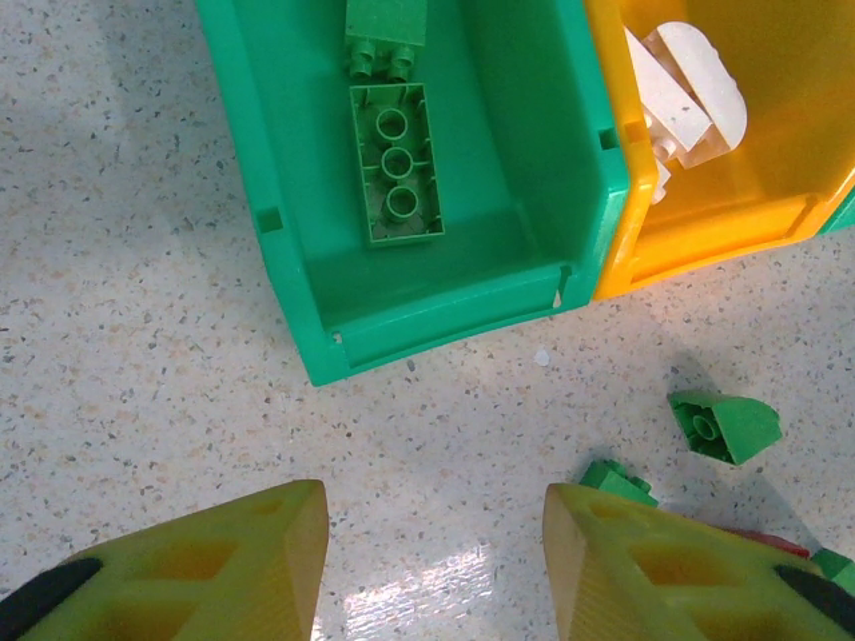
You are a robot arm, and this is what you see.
Operator: What horizontal-and-vertical displacement aligns the gripper with the orange-yellow container located at column 787, row 215?
Robot: Right: 155 millimetres / up: 10 millimetres.
Operator: What's the left-right and up-down distance between where the gripper is pointing and the green lego located at column 394, row 167?
Robot: Left: 18 millimetres / up: 31 millimetres.
Operator: Given the gripper's current pointing direction, how far ahead of the fingertips is the orange-yellow container located at column 787, row 215?
Robot: 160 millimetres.
Operator: Distance the end effector must still advance to come level with the green lego located at column 394, row 167?
Robot: 154 millimetres.
